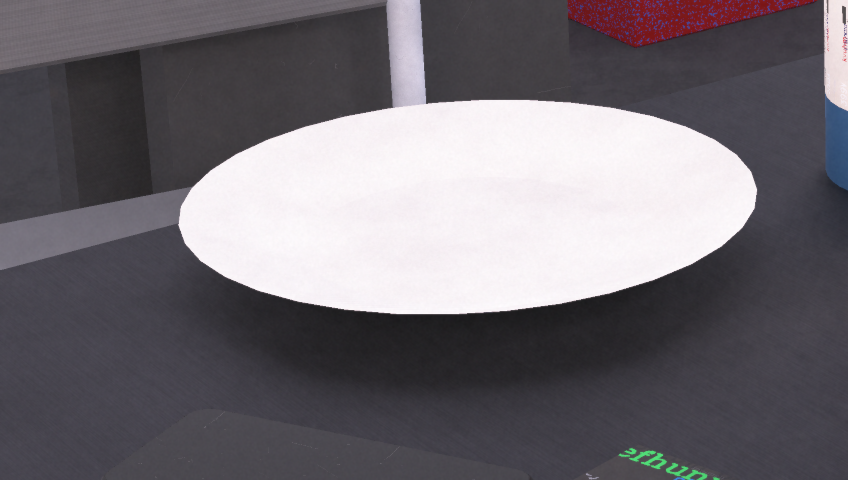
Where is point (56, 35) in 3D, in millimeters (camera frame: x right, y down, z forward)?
(-290, -162, 2489)

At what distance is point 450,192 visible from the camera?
1.498 meters

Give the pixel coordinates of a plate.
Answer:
(467, 207)

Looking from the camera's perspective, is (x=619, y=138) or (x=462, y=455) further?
(x=619, y=138)

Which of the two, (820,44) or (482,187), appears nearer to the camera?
(482,187)

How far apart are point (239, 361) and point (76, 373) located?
0.069 metres

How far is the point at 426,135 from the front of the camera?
1.540 meters

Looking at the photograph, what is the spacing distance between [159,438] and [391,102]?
1470mm

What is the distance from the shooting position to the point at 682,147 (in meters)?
1.492

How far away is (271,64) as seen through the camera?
2.636 meters

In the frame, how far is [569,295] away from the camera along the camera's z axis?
134.8 centimetres

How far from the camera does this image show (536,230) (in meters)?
1.447

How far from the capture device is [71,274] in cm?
144.1

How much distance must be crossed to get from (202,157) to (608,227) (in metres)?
1.215

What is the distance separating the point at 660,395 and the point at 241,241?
0.784 ft

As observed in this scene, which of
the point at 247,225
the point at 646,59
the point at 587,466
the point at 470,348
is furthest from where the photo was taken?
the point at 646,59

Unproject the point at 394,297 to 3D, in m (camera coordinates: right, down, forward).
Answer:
(-0.013, 0.025, 1.384)

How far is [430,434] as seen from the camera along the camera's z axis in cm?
126.4
